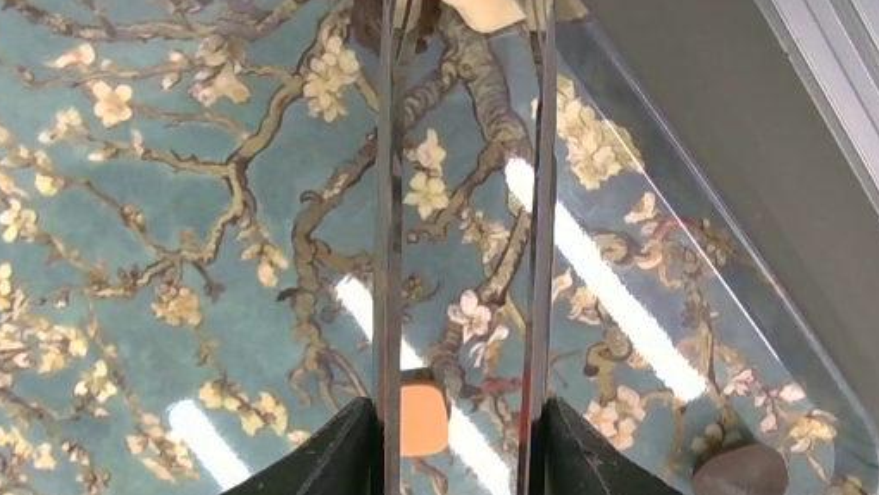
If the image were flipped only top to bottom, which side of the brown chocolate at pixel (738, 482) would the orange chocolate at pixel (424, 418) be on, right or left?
left
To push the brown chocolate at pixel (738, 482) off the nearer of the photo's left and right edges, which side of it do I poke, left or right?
left
